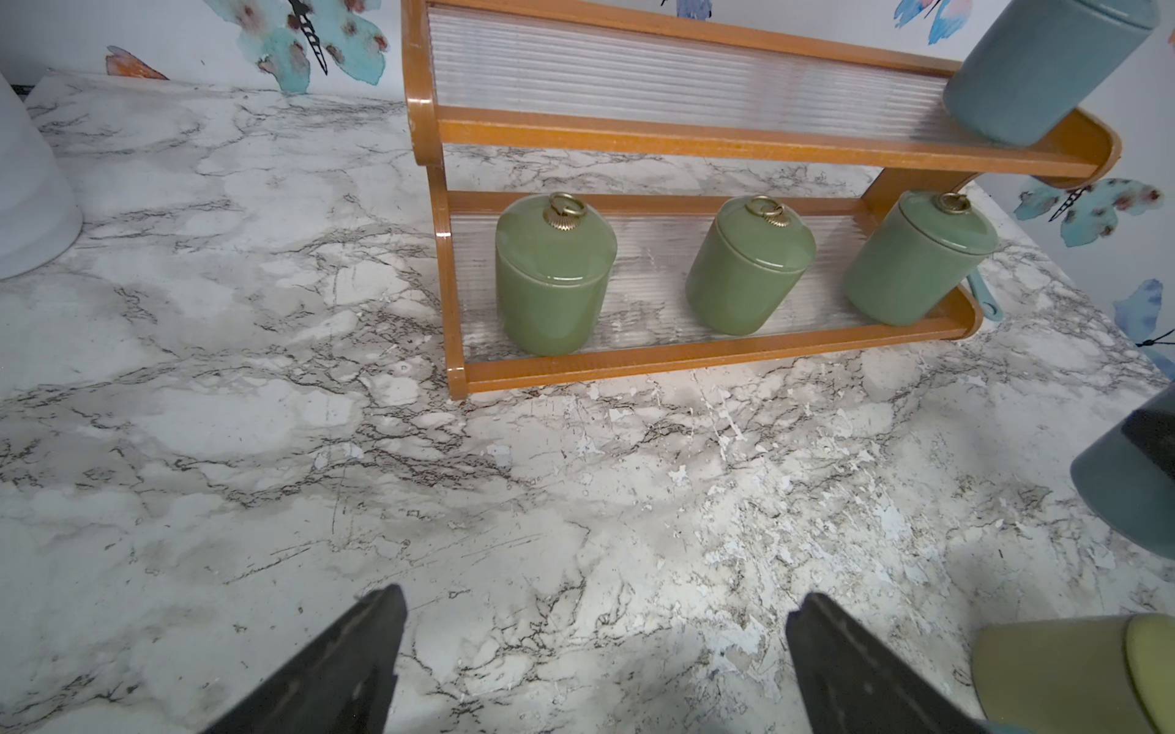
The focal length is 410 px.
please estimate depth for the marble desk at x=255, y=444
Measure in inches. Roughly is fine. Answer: around 10 inches
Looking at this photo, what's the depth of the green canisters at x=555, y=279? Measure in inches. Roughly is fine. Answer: around 9 inches
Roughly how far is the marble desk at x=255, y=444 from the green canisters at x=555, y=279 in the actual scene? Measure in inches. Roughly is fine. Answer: around 8 inches
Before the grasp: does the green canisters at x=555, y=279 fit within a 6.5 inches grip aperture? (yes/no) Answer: yes
